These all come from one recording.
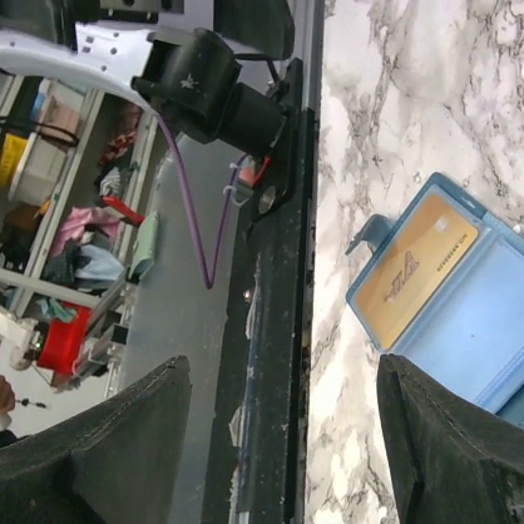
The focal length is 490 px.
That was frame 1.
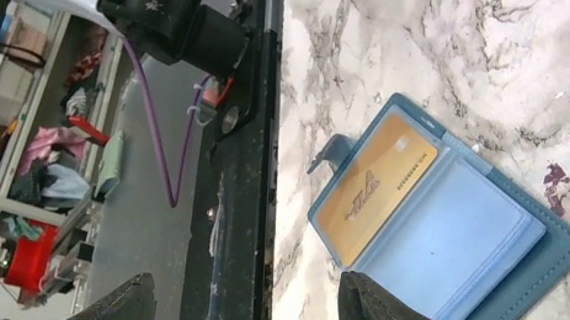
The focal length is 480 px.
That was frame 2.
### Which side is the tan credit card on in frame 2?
right

